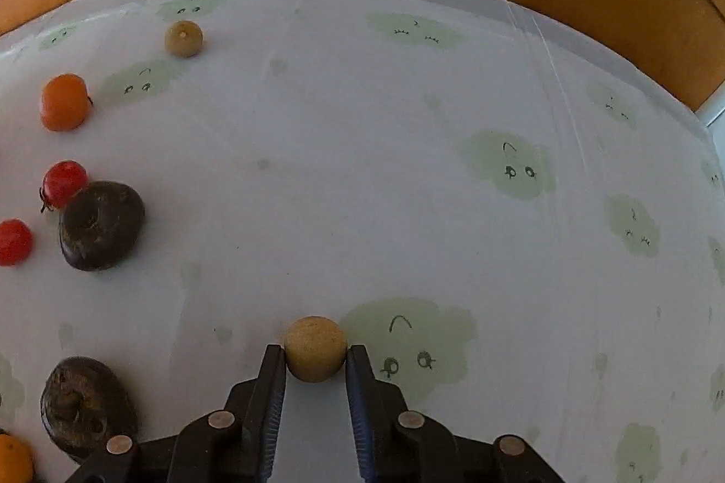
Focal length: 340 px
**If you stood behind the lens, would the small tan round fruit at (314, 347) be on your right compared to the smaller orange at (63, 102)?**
Yes

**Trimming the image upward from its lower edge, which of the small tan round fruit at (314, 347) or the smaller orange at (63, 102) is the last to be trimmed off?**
The smaller orange

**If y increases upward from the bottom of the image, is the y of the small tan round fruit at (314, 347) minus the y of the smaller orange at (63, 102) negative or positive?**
Negative

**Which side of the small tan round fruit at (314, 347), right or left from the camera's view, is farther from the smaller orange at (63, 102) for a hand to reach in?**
Right

